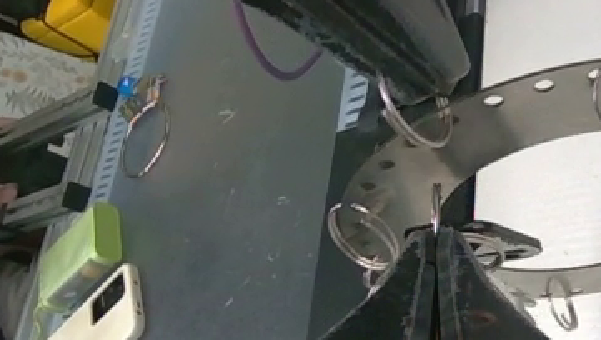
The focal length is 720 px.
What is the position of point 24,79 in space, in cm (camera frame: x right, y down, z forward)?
(-88.7, -30.1, 257.9)

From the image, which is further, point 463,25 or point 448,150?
point 463,25

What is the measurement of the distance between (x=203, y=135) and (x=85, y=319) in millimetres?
204

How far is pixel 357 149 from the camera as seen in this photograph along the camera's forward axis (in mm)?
544

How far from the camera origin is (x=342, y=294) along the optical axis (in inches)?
19.74

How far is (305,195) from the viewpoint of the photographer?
0.57 metres

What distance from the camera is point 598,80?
0.454 feet

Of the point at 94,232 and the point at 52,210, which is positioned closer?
the point at 94,232

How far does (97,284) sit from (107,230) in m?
0.05

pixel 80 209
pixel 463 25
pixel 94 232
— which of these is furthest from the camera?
pixel 80 209

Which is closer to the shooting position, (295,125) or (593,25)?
(593,25)

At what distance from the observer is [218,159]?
681mm

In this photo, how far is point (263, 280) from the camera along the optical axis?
569 millimetres

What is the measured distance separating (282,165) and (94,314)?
9.85 inches

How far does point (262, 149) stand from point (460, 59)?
19.11 inches

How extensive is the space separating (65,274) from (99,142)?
0.18 metres

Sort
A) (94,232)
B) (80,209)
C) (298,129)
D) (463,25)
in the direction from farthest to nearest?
(80,209)
(94,232)
(298,129)
(463,25)

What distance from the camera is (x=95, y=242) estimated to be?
736 mm

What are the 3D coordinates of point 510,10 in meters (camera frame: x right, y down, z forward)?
(0.145, -0.111, 0.480)

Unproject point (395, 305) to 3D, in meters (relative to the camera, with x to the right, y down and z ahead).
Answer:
(0.014, 0.019, 0.101)

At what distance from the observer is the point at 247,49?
719mm

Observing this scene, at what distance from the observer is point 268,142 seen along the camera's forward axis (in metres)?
0.63

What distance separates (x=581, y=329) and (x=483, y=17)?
24.0 centimetres
